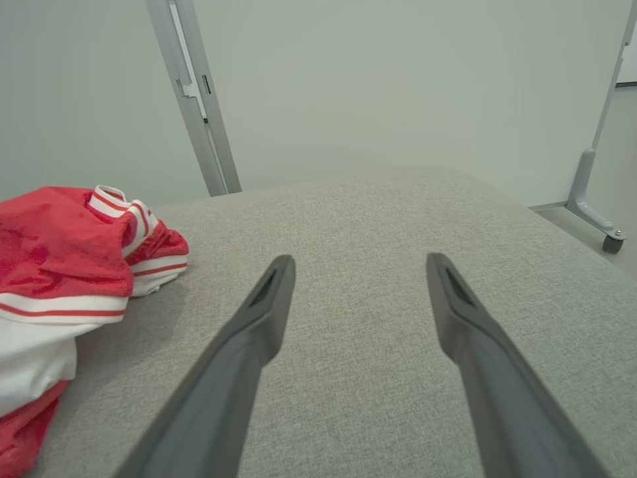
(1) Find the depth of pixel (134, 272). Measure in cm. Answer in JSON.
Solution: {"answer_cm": 28.3}
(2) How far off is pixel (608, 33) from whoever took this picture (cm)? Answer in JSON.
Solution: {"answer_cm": 69.4}
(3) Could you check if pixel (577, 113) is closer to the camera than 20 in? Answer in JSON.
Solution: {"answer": false}
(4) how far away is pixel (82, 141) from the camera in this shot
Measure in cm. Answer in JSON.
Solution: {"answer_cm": 70.3}
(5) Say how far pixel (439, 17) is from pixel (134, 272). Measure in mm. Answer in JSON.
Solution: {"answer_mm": 743}
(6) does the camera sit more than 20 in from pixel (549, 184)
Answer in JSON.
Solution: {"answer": true}
